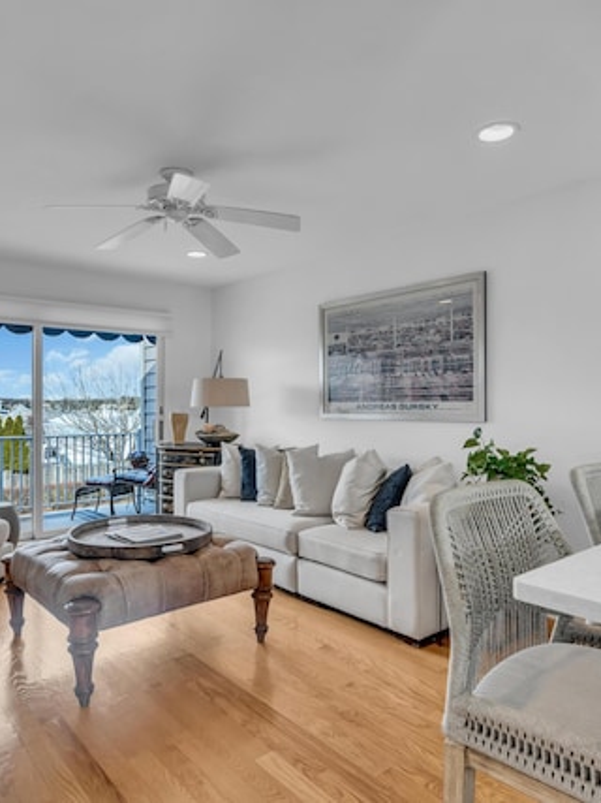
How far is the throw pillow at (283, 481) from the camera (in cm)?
412.1
